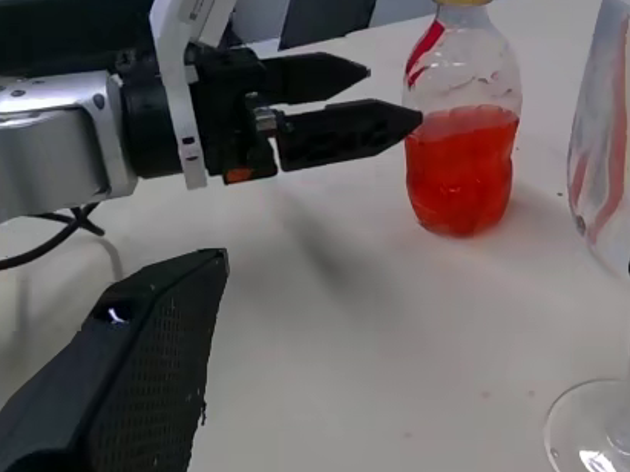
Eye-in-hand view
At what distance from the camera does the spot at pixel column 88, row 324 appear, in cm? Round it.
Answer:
8 cm
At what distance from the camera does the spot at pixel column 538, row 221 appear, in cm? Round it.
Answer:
38 cm
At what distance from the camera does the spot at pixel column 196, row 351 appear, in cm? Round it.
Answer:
9 cm
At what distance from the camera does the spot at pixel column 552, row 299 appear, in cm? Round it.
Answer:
32 cm
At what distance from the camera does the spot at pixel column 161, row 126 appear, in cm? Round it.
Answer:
28 cm
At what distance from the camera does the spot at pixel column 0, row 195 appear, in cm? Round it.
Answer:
28 cm
